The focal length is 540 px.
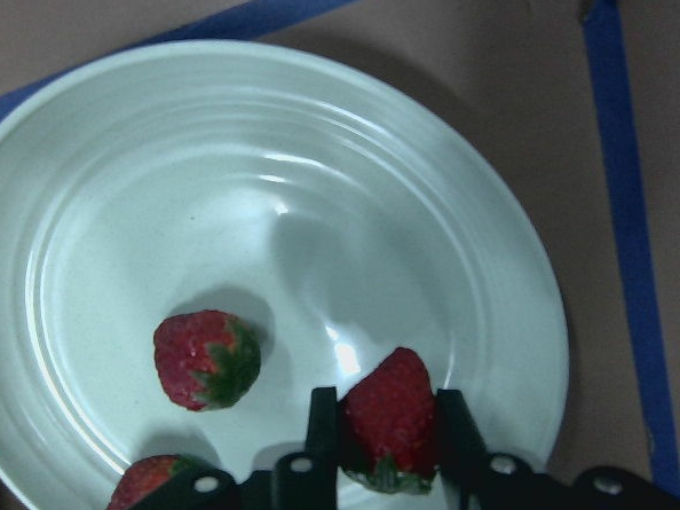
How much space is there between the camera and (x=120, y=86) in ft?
0.45

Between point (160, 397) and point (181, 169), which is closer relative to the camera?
point (181, 169)

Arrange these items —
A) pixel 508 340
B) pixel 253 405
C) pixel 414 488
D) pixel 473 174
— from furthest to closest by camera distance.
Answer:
pixel 253 405
pixel 508 340
pixel 473 174
pixel 414 488

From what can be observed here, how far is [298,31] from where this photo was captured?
15.4 cm

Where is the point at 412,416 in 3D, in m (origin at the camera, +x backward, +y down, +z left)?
(-0.133, 0.040, -0.018)

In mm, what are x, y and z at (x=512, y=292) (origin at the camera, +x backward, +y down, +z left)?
(-165, 12, -53)

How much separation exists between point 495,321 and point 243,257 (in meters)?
0.08

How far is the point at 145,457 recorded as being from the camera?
0.20m

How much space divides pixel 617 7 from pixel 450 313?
100mm

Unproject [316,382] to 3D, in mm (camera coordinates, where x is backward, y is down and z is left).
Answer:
(-190, 45, 8)

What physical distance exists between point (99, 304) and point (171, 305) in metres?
0.03

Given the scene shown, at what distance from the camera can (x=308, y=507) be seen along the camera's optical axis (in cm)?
9.5

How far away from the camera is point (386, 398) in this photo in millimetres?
137

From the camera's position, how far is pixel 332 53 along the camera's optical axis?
155 mm

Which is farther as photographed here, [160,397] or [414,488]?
[160,397]

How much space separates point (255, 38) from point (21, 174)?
0.261 feet

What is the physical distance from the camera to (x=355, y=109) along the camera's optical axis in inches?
5.79

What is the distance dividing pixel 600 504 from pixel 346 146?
0.11 meters

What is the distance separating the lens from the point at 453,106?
15.8cm

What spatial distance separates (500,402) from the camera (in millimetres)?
179

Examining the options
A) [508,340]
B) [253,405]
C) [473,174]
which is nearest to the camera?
[473,174]
